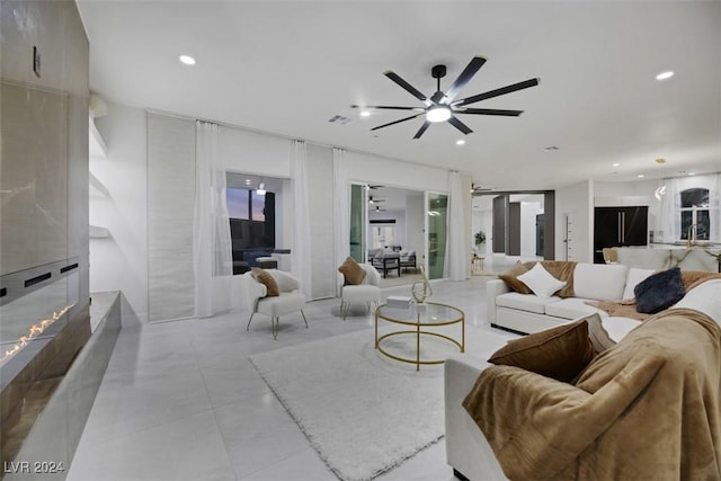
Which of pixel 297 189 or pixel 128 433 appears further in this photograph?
pixel 297 189

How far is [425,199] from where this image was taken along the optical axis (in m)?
7.28

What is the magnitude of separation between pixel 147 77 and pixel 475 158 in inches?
232

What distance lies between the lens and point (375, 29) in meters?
2.38

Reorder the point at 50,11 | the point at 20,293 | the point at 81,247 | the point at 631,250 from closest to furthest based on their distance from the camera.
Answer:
1. the point at 20,293
2. the point at 50,11
3. the point at 81,247
4. the point at 631,250

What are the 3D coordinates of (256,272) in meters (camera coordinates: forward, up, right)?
(3.66, -0.40, -1.33)

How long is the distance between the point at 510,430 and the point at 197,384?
2338 mm

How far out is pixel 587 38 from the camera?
2484 millimetres

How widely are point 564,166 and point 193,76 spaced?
25.7 feet

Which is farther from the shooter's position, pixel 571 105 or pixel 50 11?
pixel 571 105

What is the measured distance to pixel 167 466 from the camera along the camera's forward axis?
1521 millimetres

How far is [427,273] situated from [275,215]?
421cm

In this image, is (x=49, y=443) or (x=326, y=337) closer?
(x=49, y=443)

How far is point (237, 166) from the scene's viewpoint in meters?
4.64

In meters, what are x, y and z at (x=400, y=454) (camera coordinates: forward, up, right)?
(1.60, -1.19, 0.22)

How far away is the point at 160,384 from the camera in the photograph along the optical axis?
7.72 feet

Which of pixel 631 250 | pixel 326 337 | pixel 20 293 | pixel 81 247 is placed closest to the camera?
pixel 20 293

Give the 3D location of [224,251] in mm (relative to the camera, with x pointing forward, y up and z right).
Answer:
(4414, -173, -2084)

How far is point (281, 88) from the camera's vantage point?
3352 mm

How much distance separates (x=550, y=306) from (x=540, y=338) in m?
2.46

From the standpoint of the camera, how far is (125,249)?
383 centimetres

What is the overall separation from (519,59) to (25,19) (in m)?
3.44

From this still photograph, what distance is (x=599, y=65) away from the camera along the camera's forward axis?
2881 millimetres
